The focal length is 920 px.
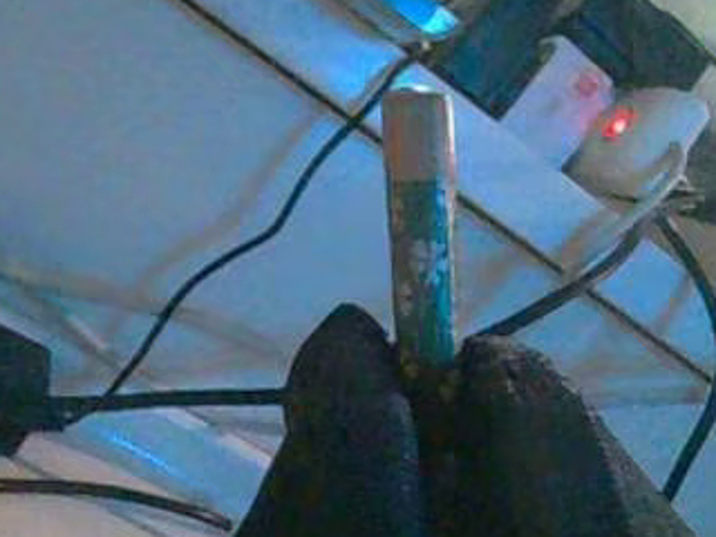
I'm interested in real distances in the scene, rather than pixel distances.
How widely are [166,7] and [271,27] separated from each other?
0.047 m

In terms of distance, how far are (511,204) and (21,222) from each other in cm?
22.6

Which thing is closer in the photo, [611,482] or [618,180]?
[611,482]

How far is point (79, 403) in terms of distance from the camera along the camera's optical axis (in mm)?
389

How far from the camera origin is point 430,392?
0.094 metres

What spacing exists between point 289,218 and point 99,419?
0.134 m

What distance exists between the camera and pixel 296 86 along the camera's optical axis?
0.409 meters

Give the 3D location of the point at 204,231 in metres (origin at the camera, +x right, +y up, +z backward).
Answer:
(-0.073, 0.016, -0.419)

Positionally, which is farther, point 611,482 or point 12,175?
point 12,175

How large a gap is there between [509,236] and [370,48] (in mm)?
120

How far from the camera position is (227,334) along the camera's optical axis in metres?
0.440

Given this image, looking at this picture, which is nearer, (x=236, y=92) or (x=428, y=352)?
(x=428, y=352)

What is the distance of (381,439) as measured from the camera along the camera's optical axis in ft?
0.243

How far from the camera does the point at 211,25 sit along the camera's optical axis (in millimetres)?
398

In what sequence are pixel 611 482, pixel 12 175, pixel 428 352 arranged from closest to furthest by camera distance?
pixel 611 482 → pixel 428 352 → pixel 12 175

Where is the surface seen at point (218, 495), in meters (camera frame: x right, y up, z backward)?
(-0.072, -0.116, -0.446)

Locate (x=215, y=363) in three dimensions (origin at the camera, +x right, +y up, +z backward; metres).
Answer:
(-0.072, -0.049, -0.444)

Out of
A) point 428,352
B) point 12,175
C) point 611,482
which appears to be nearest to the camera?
point 611,482

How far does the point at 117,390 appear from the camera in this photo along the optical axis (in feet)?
1.419

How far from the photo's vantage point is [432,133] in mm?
93

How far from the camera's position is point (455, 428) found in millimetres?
92

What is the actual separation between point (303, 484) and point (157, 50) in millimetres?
355

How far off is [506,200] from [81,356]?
8.48 inches
